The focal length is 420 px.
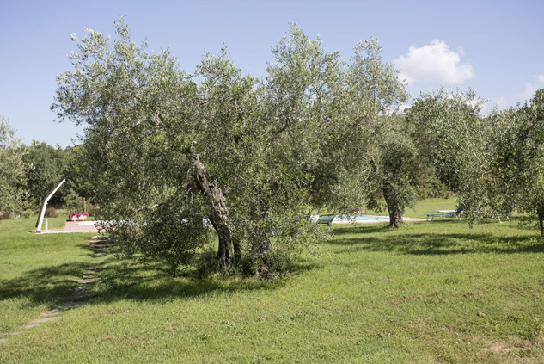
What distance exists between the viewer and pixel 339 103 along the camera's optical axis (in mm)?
15229

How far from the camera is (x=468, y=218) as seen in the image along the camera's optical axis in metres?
14.3

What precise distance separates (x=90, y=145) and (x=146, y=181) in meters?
1.87

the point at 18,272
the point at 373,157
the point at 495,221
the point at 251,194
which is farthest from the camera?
the point at 495,221

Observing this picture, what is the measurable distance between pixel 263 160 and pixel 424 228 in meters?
15.7

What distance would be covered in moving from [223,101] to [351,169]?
24.0ft

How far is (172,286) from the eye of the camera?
41.2 feet

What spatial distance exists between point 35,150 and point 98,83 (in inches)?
2194

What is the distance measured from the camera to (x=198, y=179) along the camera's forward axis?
468 inches

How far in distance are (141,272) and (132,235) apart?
13.0 feet

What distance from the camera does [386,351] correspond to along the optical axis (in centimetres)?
698

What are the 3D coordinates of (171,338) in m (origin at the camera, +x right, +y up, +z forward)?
(-1.95, -3.04, 8.15)

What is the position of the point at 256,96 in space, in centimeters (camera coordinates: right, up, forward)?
(-46, 251, 1236)

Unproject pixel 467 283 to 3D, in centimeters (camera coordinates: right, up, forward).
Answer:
(470, -243, 1007)

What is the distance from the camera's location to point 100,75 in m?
11.5

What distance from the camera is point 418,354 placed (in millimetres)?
6835

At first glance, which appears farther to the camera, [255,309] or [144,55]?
[144,55]

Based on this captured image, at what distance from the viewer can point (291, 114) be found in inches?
503

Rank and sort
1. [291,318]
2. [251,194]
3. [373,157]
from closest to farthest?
[291,318] < [251,194] < [373,157]

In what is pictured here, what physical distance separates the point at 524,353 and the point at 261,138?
7622 millimetres

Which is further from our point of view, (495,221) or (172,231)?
(495,221)

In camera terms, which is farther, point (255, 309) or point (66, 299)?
point (66, 299)

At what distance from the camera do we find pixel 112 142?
1152 centimetres
